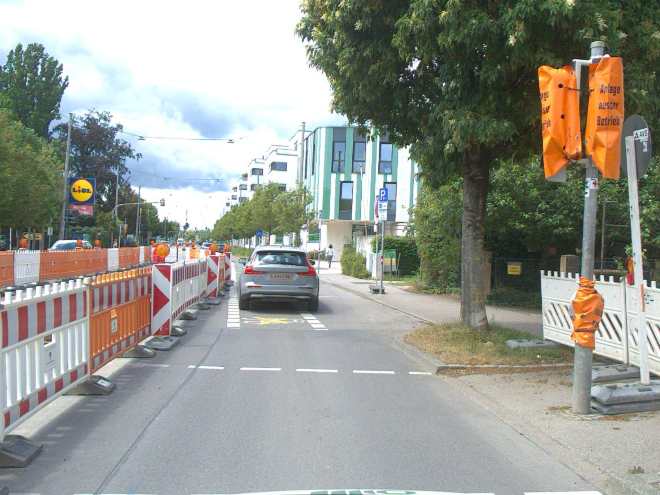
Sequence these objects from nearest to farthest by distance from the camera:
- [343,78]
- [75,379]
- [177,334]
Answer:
[75,379] < [343,78] < [177,334]

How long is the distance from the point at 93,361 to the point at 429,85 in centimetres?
589

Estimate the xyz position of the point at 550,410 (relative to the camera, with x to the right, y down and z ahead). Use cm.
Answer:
(211, 149, 641)

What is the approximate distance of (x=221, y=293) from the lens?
19.6 m

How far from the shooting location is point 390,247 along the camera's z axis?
31.4 m

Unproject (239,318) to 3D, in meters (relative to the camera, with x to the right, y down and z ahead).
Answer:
(-1.89, 1.41, 13.84)

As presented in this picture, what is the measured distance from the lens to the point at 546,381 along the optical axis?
7.69 meters

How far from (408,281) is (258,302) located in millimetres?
13447

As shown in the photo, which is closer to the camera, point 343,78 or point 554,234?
point 343,78

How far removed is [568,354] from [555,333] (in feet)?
2.00

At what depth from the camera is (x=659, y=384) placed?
6391 millimetres

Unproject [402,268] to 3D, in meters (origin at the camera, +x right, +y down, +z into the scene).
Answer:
(3.46, 0.94, 31.66)

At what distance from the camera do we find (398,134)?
13206mm

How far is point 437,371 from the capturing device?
27.6 ft

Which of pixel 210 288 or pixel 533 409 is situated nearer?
pixel 533 409

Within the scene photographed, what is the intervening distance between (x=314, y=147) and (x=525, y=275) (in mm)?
41432

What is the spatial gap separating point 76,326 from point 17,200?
3533cm

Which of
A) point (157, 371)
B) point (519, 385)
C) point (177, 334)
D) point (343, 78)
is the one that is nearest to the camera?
point (519, 385)

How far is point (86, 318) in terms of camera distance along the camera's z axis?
6.60 metres

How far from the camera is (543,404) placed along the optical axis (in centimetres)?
654

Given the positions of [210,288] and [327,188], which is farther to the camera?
[327,188]

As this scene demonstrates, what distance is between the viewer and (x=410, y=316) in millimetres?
15081

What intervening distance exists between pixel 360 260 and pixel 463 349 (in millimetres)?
23166
